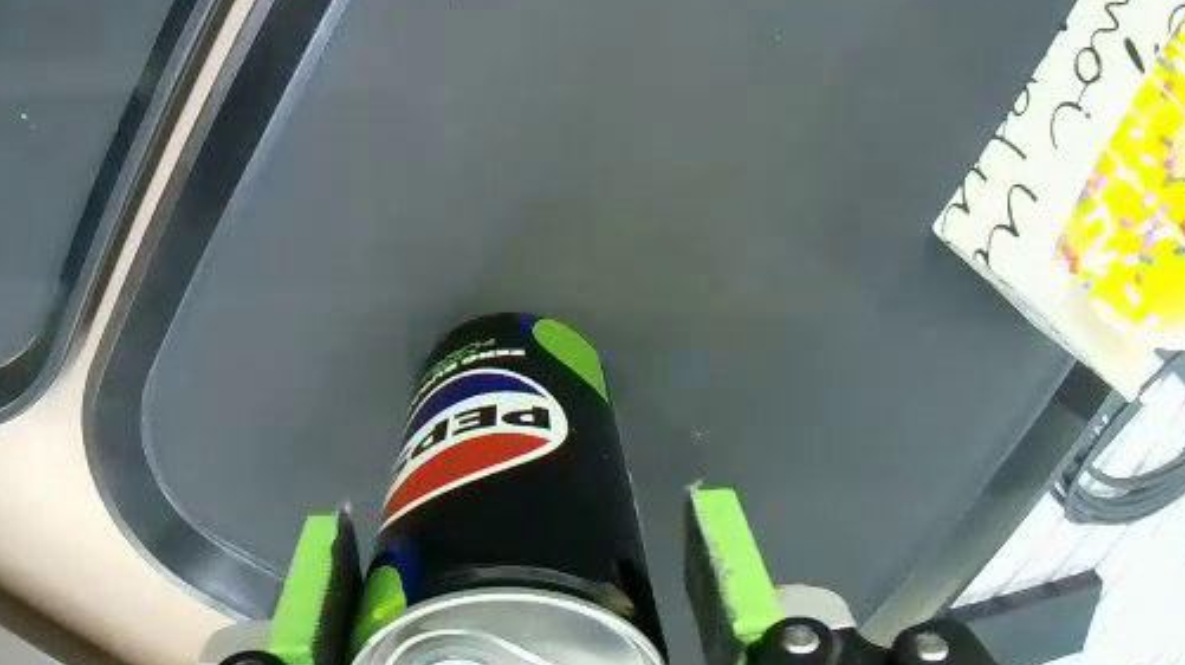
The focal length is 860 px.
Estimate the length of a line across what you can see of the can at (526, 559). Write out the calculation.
Actual size ≈ 4.3 cm
Endpoints: (374, 559), (644, 559)
Size in pixels = 644 - 374 = 270 px
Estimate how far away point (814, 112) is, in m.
0.202
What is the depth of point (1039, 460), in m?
0.227
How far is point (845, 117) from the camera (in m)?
0.202
